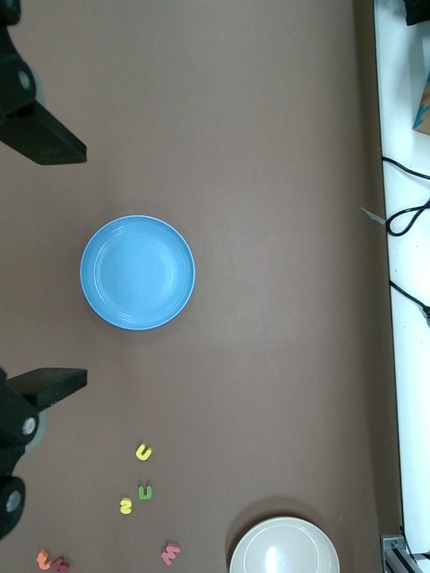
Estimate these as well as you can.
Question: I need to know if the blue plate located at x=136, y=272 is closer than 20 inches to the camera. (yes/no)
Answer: No.

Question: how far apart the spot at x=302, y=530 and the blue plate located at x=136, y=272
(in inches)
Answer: 21.9 inches.

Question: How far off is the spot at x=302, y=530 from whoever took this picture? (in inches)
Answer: 24.6 inches.

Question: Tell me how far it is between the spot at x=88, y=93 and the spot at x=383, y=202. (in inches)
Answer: 22.5 inches.

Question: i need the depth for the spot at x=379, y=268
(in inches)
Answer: 25.0 inches.

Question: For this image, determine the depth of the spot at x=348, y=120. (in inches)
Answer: 24.9 inches.

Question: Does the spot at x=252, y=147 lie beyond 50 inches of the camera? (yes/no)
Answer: No.

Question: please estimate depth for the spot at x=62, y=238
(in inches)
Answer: 24.2 inches.

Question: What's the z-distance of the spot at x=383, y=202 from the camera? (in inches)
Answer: 25.0 inches.

